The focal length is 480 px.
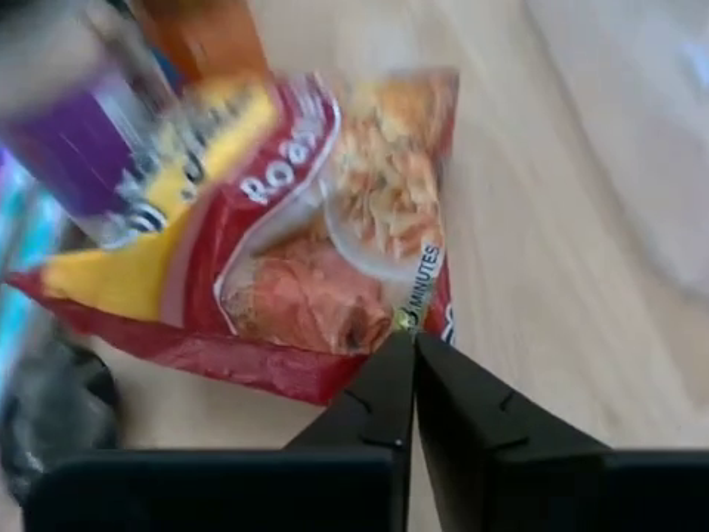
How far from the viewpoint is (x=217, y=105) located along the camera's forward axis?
13.0 centimetres

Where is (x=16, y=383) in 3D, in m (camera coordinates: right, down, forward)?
(-0.107, 0.037, 0.152)

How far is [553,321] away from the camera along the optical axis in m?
0.141

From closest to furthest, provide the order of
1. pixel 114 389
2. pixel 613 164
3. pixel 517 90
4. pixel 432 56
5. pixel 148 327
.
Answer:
1. pixel 148 327
2. pixel 114 389
3. pixel 613 164
4. pixel 517 90
5. pixel 432 56

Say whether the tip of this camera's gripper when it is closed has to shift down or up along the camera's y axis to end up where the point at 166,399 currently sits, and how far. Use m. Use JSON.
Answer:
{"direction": "down", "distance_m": 0.023}

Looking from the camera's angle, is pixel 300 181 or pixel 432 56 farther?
pixel 432 56

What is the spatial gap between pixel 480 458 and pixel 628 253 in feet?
0.387

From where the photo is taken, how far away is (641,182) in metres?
0.166

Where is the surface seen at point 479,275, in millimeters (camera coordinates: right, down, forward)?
(41, 3, 156)

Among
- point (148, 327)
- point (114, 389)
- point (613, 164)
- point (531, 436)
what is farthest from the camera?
point (613, 164)

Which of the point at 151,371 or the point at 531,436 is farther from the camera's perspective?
the point at 151,371

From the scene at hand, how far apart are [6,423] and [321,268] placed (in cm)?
11.4

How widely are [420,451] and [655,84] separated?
17.9 cm

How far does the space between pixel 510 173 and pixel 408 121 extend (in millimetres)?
63

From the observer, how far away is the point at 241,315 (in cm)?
11.0

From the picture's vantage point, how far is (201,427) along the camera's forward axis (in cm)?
14.1

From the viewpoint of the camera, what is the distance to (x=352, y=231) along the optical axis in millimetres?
116

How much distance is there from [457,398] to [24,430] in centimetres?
13.5

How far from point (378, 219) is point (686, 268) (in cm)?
10.0

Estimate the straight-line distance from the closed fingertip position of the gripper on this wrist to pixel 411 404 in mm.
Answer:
38

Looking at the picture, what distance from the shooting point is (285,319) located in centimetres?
10.8

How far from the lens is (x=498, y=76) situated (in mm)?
217

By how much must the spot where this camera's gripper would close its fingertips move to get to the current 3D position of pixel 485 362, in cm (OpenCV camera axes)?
(2.5, 0.9, 2.9)

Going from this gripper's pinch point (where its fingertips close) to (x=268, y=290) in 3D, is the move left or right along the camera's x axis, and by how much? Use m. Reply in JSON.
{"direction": "left", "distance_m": 0.033}

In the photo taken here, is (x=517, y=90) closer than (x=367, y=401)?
No

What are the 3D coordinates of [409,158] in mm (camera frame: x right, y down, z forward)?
(15, -28, 126)

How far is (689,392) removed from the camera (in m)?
0.122
